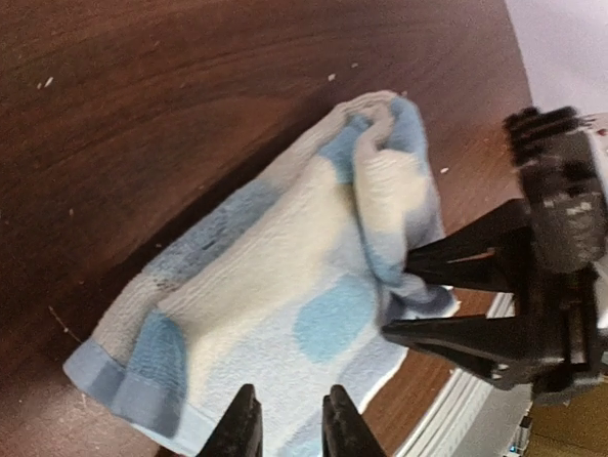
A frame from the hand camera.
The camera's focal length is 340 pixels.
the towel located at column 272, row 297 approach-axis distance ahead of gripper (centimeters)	4.4
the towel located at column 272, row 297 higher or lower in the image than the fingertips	higher
